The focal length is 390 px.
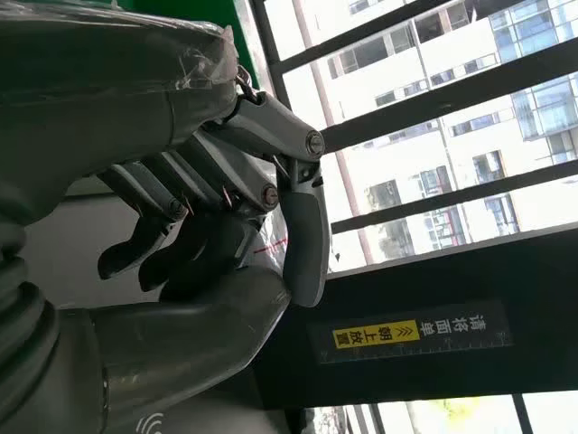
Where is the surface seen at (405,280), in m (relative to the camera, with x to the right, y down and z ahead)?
(0.125, 0.068, 0.419)

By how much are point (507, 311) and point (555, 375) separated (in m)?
0.073

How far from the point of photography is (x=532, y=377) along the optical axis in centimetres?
38.2

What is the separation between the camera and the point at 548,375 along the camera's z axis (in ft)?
1.234

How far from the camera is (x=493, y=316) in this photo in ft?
1.278

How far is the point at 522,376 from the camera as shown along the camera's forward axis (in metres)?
0.385

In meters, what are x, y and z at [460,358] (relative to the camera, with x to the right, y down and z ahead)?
(0.178, 0.147, 0.406)

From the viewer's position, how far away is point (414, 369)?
0.425 meters

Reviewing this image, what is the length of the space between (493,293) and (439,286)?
0.050 meters

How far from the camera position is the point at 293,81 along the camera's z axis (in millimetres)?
3054

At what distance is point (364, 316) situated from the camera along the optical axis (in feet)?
1.442

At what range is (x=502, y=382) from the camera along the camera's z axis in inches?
15.46

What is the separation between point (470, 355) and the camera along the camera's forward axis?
402mm

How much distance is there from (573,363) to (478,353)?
0.265ft

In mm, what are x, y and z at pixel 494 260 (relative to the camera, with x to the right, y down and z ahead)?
(202, 43, 385)

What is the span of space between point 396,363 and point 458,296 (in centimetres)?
10.1

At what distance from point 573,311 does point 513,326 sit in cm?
5.3

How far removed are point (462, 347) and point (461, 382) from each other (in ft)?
0.124
